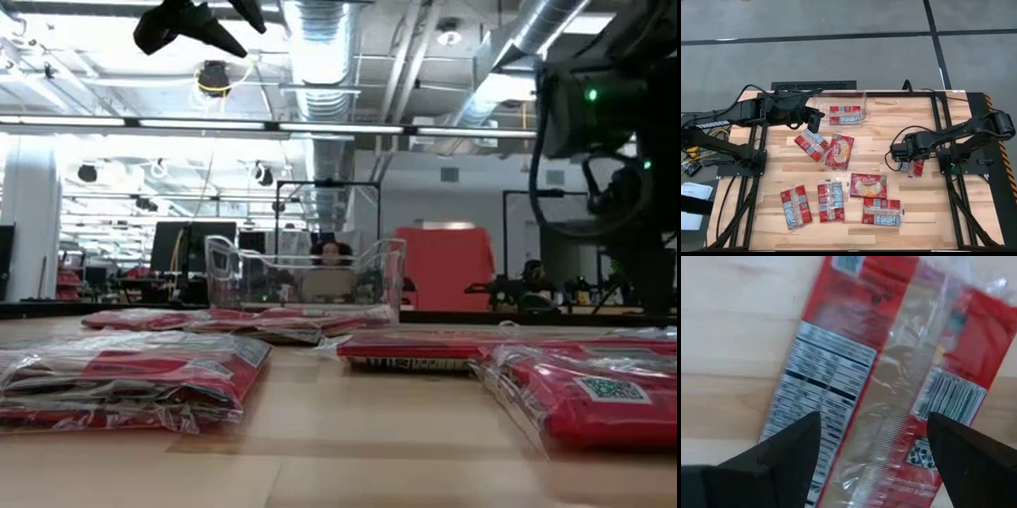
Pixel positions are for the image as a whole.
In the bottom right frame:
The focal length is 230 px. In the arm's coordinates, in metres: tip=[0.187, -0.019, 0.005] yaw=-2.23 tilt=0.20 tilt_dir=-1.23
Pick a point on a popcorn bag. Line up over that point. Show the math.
Popcorn bag: at (888, 367)
Spot straight below the gripper: (872, 418)
Error right in the image: about 0.008 m
Error up in the image: about 0.025 m
Image right, in the arm's axes = (cos(yaw), sin(yaw)) = (cos(-2.23), sin(-2.23)) = (-0.612, -0.790)
Image up, in the arm's axes = (-sin(yaw), cos(yaw)) = (0.790, -0.612)
Move = error right * image right + error up * image up = 0.008 * (-0.612, -0.790) + 0.025 * (0.790, -0.612) = (0.015, -0.022) m
New position = tip + move = (0.187, -0.019) + (0.015, -0.022) = (0.202, -0.041) m
Length of the move = sqrt(0.015^2 + (-0.022)^2) = 0.027 m
Lined up before the move (within 0.02 m)? 0.027 >= 0.02, so no
